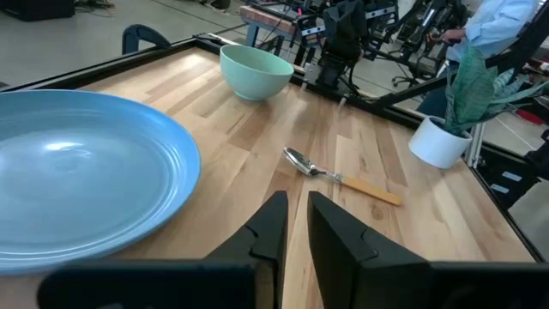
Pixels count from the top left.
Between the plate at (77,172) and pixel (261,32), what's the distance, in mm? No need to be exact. The distance is about 1759 millimetres.
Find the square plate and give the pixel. I can't find the square plate in this picture.
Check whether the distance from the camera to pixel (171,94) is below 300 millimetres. Nope
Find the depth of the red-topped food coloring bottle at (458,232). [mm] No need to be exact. I can't see the red-topped food coloring bottle here.
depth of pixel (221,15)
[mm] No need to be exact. 4868 millimetres.
